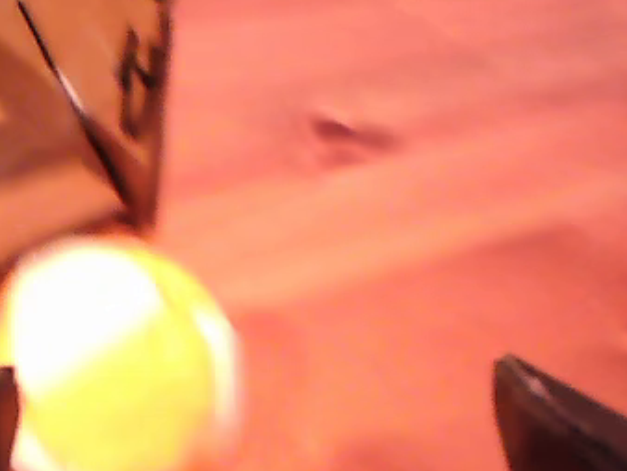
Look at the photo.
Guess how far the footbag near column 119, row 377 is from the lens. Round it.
Roughly 18cm
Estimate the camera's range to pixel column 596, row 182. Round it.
Roughly 33cm
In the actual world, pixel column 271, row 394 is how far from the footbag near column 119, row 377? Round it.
Roughly 6cm
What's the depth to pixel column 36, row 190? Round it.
Roughly 25cm
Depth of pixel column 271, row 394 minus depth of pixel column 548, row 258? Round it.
Roughly -6cm
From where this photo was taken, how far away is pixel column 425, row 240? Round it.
Roughly 29cm
